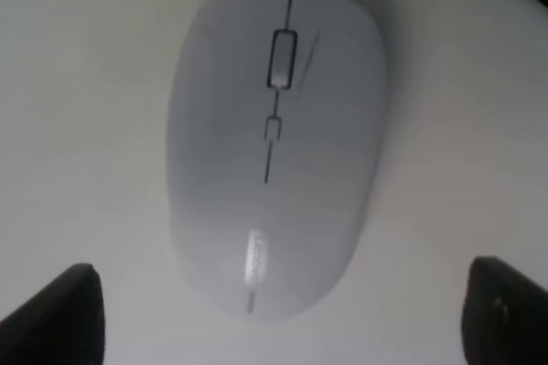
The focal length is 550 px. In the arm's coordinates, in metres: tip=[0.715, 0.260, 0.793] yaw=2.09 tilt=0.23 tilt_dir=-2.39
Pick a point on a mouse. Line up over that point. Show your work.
Mouse: pixel (274, 145)
Where the gripper would land: (277, 236)
Gap right in the image ≈ -0.001 m
Gap up in the image ≈ 0.025 m
Image right, in the arm's axes = (cos(yaw), sin(yaw)) = (cos(2.09), sin(2.09)) = (-0.496, 0.868)
Image up, in the arm's axes = (-sin(yaw), cos(yaw)) = (-0.868, -0.496)
Move = gap right × image right + gap up × image up = -0.001 × (-0.496, 0.868) + 0.025 × (-0.868, -0.496) = (-0.021, -0.013) m
New position = tip + move = (0.715, 0.260) + (-0.021, -0.013) = (0.694, 0.247) m
Length of the move = √((-0.021)² + (-0.013)²) = 0.025 m
Lined up already (within 0.02 m)? 0.025 ≥ 0.02, so no
